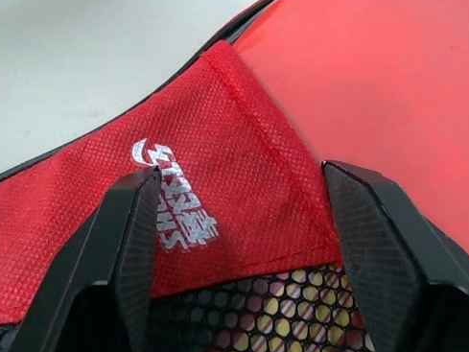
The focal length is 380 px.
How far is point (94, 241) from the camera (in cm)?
6.8
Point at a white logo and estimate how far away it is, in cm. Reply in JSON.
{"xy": [184, 224], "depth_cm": 10.0}
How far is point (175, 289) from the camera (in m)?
0.09
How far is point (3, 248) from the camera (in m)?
0.10
